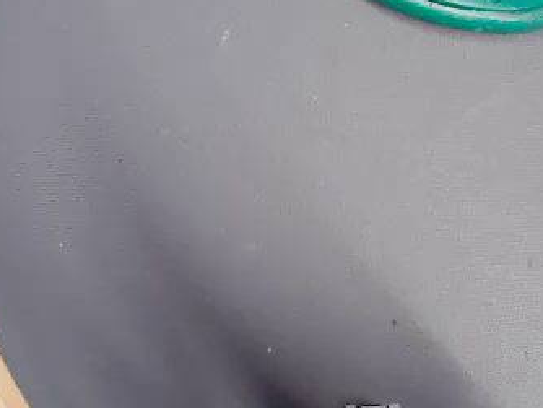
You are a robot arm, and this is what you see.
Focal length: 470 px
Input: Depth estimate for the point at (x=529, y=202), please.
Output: Around 89 mm
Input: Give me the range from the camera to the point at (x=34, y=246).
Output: Around 108 mm
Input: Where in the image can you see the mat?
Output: (x=340, y=194)
